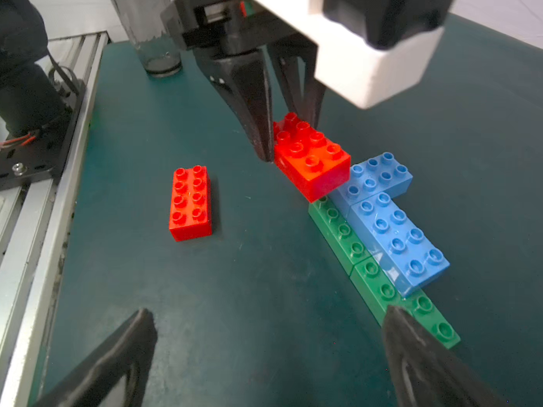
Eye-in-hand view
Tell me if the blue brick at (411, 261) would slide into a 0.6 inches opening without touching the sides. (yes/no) No
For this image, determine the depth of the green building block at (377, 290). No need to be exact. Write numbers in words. Seven inches
